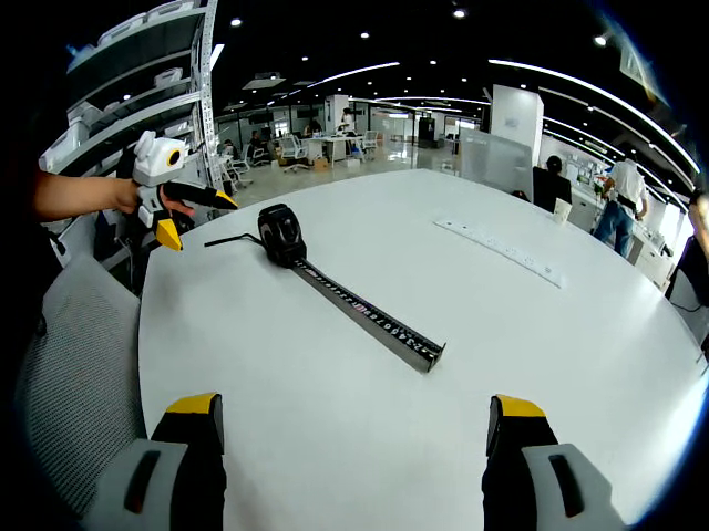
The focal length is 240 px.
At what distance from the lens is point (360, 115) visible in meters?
5.028

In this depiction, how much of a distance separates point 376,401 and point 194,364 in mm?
192

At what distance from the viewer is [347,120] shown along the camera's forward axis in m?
4.969

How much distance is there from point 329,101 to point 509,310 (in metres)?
6.630

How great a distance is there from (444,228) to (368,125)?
20.056 ft

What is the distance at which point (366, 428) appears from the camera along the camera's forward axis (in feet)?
0.528

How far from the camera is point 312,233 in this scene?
16.74 inches

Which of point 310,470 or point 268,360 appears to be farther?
point 268,360

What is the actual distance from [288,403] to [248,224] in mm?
440

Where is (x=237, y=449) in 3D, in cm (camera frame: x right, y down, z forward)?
(-9.6, 13.6, 13.6)

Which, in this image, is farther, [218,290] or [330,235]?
[330,235]

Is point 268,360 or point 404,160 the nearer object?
point 268,360

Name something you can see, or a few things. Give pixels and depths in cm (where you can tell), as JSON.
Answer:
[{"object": "case", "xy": [283, 235], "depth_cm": 31.5}, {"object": "mesh chair", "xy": [67, 366]}]

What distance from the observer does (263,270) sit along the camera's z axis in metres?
0.333

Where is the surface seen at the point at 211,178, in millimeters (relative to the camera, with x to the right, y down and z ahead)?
(-649, -465, 825)

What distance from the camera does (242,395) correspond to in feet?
0.583

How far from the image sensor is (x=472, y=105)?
4377mm

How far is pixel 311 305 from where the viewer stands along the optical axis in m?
0.274
